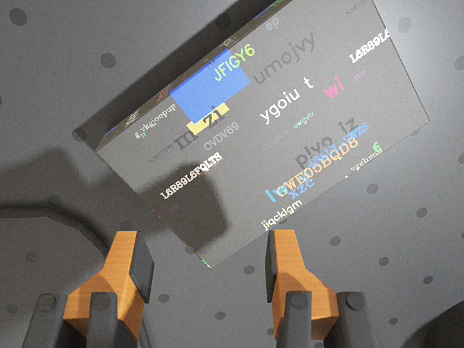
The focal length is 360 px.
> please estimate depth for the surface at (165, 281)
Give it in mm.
216 millimeters
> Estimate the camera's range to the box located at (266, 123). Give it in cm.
15.6 centimeters
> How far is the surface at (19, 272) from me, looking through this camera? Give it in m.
0.201 meters
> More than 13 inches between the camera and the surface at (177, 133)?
No
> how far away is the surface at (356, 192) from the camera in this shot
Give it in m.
0.207 meters
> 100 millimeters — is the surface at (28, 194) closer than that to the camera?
No
